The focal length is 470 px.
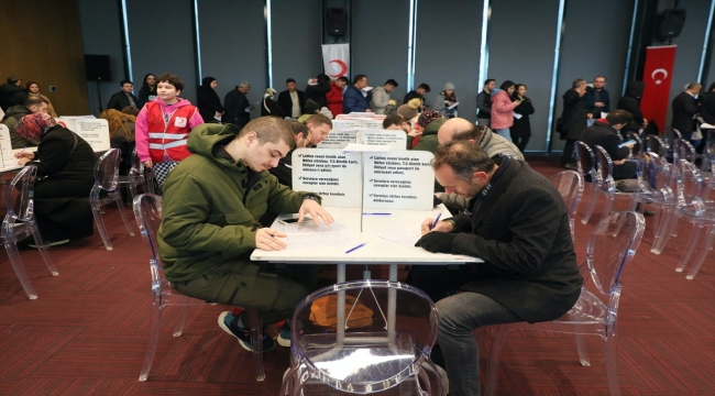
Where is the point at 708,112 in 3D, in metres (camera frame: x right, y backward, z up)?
(5.33, -7.05, 1.29)

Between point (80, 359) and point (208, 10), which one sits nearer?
point (80, 359)

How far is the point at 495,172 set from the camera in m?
1.64

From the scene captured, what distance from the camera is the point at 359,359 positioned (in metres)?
1.41

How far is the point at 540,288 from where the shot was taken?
163 cm

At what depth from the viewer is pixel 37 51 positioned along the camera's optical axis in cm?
761

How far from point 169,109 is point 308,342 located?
2.90 meters

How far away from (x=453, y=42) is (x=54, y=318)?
7.89 m

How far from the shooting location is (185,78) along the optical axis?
9031 millimetres

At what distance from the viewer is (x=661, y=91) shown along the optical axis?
26.4 feet

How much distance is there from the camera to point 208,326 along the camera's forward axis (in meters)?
2.51

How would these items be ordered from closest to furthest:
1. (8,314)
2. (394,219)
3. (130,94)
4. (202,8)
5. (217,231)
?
(217,231) < (394,219) < (8,314) < (130,94) < (202,8)

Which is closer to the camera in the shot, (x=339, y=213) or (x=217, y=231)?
(x=217, y=231)

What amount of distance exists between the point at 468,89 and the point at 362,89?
236 centimetres

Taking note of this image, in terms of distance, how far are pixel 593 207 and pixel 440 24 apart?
5373 mm

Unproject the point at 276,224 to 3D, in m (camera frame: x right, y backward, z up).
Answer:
(-0.35, -2.03, -0.12)

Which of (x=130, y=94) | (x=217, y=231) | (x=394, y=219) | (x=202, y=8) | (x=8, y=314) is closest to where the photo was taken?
(x=217, y=231)

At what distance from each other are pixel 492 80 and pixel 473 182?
6.80 meters

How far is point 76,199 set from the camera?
366cm

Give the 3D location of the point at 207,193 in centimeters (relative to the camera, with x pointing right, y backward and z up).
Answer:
(-56, -174, 2)

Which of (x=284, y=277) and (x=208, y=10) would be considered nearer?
(x=284, y=277)

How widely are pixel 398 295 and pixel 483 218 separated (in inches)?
23.0

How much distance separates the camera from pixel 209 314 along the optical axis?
2643 millimetres
